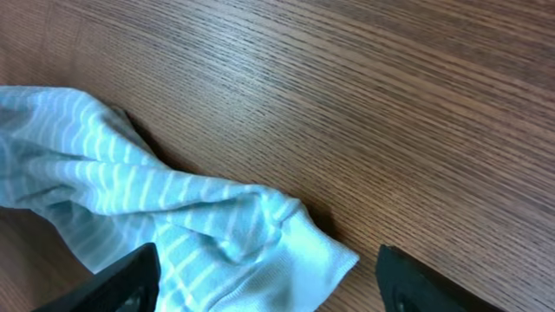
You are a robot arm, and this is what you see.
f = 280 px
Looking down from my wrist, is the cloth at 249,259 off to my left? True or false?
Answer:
True.
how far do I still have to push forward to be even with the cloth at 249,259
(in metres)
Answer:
0.026 m.
